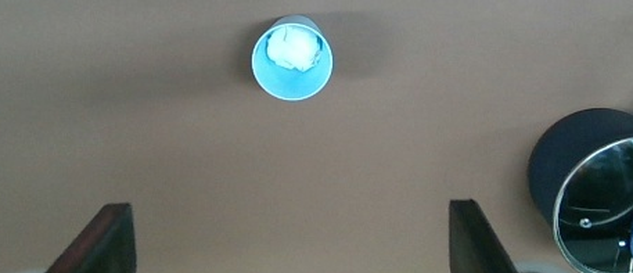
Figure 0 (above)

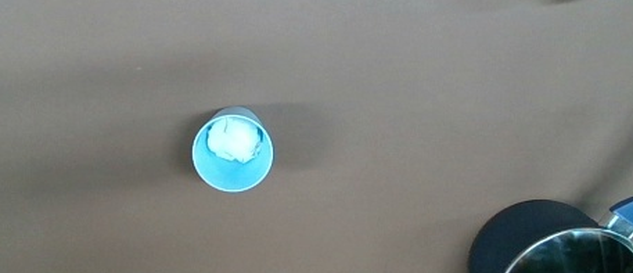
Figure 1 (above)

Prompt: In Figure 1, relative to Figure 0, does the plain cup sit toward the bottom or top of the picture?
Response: bottom

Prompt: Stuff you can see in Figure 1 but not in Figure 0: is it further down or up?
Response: up

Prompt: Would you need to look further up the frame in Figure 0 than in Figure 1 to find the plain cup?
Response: yes

